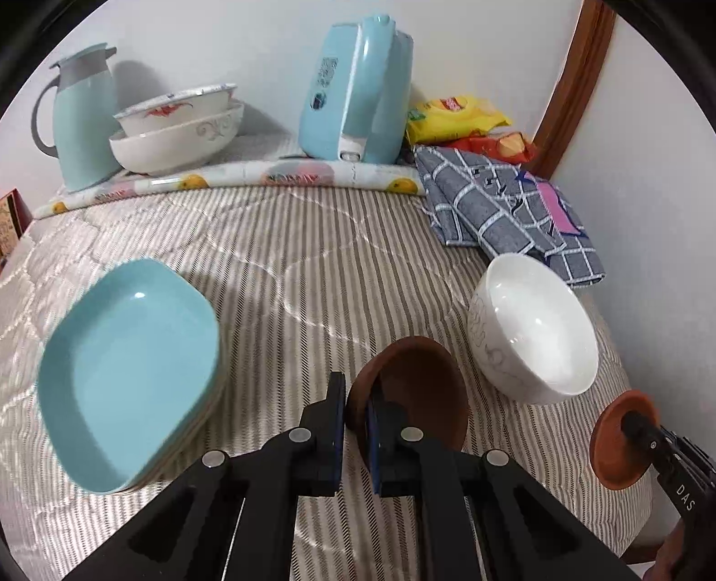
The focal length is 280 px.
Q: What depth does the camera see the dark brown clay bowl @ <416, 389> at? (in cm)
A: 13.4
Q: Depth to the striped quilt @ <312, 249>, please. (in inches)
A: 9.6
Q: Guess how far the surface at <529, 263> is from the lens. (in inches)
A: 8.0
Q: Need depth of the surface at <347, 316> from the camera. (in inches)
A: 8.1
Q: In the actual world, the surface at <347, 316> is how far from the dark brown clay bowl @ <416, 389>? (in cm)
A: 8.8
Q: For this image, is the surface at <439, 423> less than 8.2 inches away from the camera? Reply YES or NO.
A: YES.
